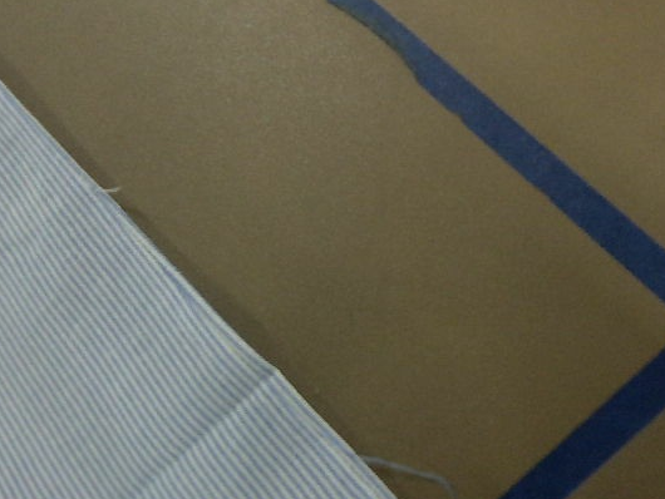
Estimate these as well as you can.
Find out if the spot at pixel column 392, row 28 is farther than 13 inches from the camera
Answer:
nope
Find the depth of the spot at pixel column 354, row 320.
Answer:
0.159 meters
